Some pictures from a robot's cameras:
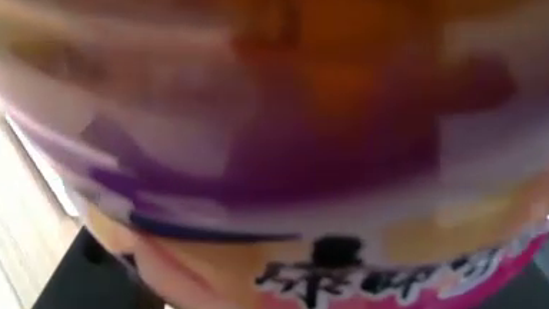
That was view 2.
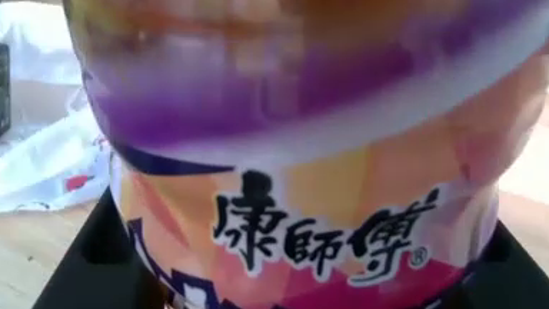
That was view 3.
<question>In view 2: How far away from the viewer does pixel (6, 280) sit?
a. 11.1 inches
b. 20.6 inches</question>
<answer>a</answer>
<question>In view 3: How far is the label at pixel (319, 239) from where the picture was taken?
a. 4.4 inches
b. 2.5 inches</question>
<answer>b</answer>
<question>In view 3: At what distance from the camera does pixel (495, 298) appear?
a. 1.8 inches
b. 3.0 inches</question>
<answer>b</answer>
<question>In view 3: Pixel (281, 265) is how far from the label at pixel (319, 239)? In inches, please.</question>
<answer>0.3 inches</answer>
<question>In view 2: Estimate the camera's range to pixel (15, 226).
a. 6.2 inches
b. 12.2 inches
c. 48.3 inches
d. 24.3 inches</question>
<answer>b</answer>
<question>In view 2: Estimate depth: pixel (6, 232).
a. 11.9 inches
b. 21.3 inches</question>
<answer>a</answer>
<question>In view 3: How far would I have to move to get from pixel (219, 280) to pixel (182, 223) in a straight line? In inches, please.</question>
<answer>0.4 inches</answer>
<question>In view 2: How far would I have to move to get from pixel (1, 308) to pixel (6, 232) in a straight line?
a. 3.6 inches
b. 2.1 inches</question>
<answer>b</answer>
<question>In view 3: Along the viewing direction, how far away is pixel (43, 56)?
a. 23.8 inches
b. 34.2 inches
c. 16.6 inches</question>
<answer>a</answer>
